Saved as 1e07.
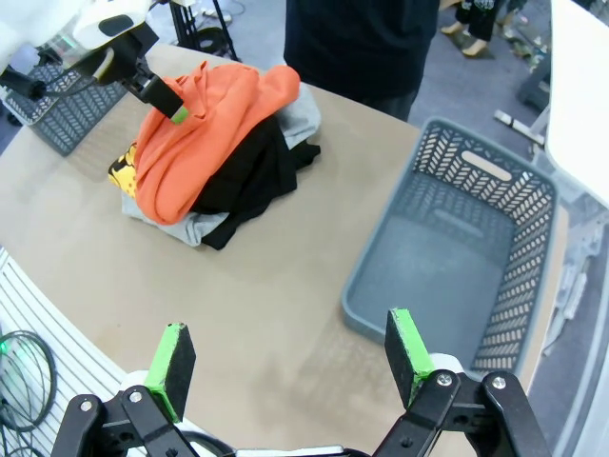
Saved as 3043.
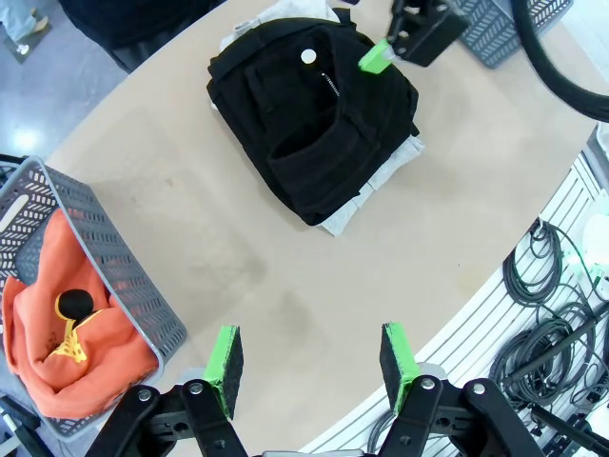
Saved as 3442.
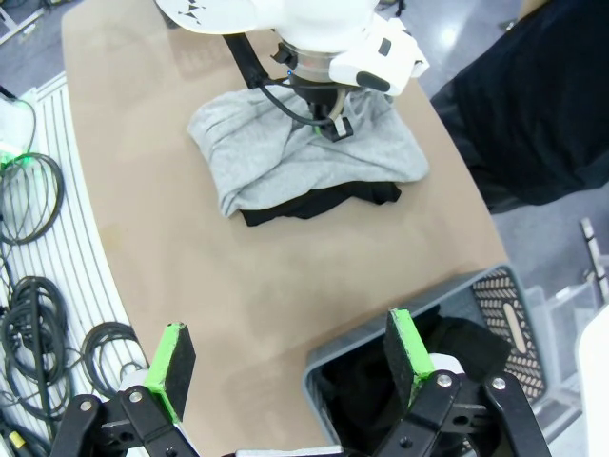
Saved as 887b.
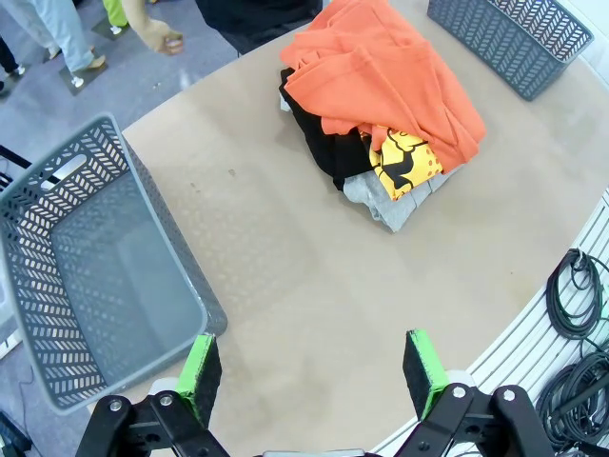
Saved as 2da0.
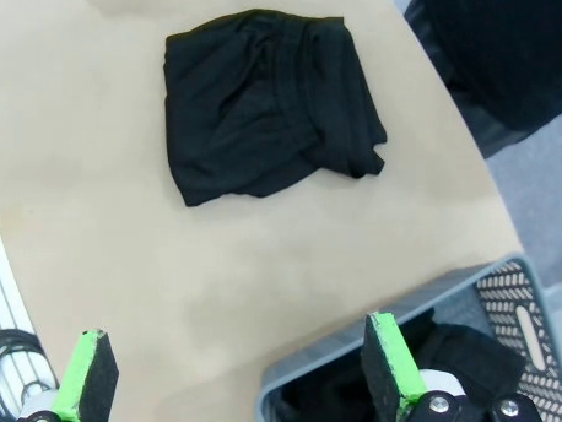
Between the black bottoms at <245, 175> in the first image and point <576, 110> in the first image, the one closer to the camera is the black bottoms at <245, 175> in the first image.
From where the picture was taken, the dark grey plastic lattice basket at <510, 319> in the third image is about 42.7 cm away.
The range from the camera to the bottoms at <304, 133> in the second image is 35.0 cm.
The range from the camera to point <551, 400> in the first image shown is 113.0 cm.
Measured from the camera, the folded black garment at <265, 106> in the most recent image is 48.4 cm away.
